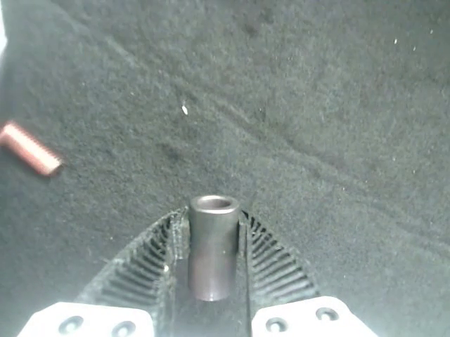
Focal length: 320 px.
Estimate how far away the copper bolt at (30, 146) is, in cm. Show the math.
Real span ≈ 1.0 cm
Opposite edges: (22, 158), (36, 139)
Span in the image = √((36 − 22)² + (158 − 139)²) = 24 px
Distance from the camera = focal length × real span ÷ span in the image = 320 × 1.0 ÷ 24 = 13.3 cm
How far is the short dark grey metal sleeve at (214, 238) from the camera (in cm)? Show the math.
Real span ≈ 4.0 cm
Opposite edges: (214, 195), (214, 300)
Span in the image = 300 − 195 = 105 px
Distance from the camera = focal length × real span ÷ span in the image = 320 × 4.0 ÷ 105 = 12.2 cm
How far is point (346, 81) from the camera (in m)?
0.16
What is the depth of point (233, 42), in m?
0.15
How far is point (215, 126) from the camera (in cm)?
15.2
